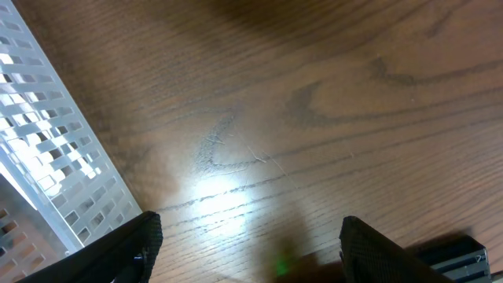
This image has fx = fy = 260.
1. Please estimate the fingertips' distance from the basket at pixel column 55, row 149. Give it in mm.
Approximately 156 mm
